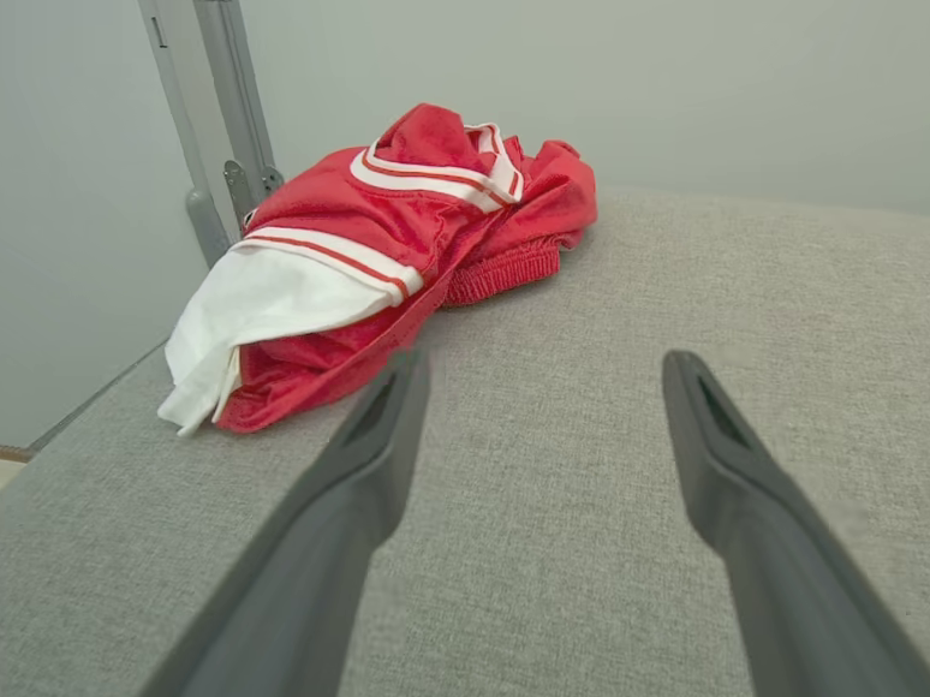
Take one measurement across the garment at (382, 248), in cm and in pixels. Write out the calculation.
Physical span ≈ 25.4 cm
Edges: (171, 373), (561, 143)
Apparent span = √((561 - 171)² + (373 - 143)²) = 453 px
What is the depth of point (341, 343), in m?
0.27
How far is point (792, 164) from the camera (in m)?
0.73
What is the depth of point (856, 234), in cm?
40.7
